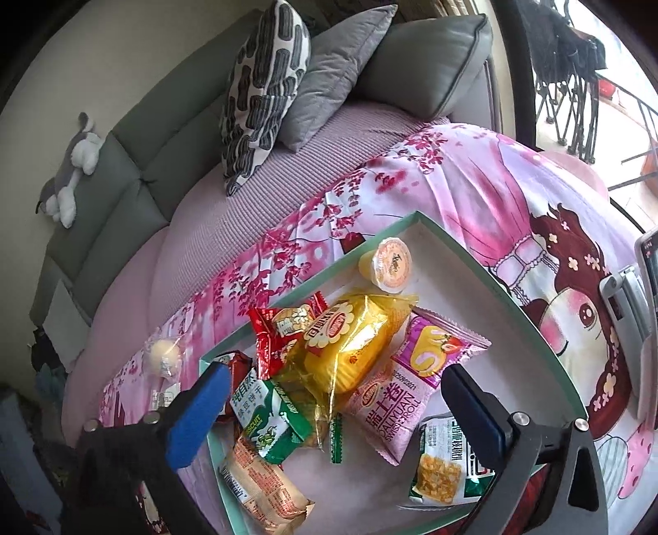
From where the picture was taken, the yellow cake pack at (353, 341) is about 169 mm away.
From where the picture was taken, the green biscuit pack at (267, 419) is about 161 mm away.
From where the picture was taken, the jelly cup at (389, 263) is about 208 mm away.
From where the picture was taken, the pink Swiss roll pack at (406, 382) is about 145 mm away.
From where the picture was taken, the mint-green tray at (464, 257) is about 187 mm away.
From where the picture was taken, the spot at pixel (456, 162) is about 264 mm away.
